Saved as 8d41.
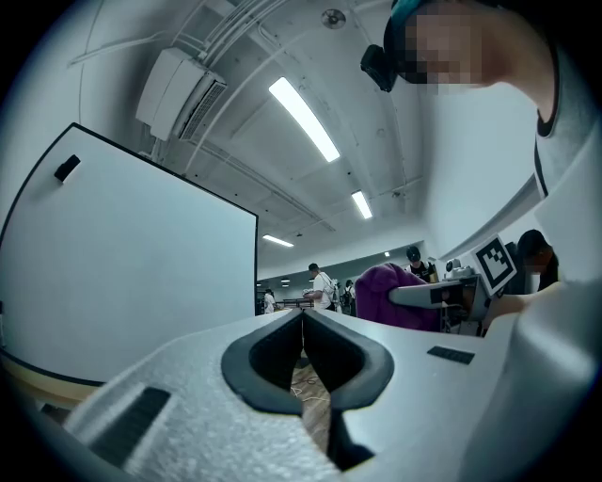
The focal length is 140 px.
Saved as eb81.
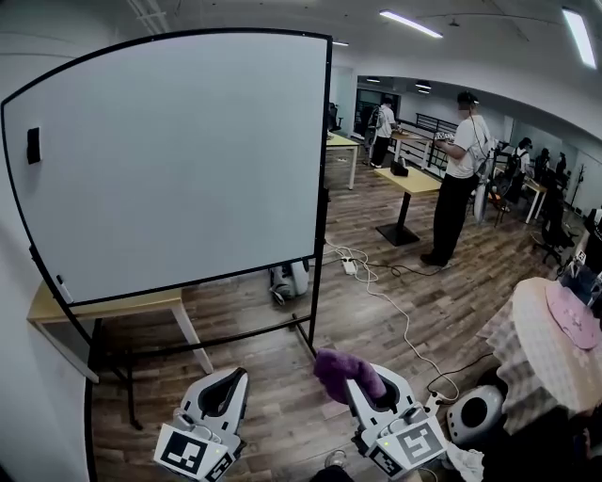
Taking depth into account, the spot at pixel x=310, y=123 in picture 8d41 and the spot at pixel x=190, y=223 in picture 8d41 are 1.5 m apart.
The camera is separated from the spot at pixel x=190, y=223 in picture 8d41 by 0.6 m.
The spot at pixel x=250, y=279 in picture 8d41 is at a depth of 0.8 m.
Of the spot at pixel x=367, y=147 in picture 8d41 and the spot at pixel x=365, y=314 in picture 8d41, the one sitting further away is the spot at pixel x=367, y=147 in picture 8d41.
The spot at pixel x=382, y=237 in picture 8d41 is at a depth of 4.1 m.
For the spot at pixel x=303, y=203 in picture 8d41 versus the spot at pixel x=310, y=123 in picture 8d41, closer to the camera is the spot at pixel x=310, y=123 in picture 8d41.
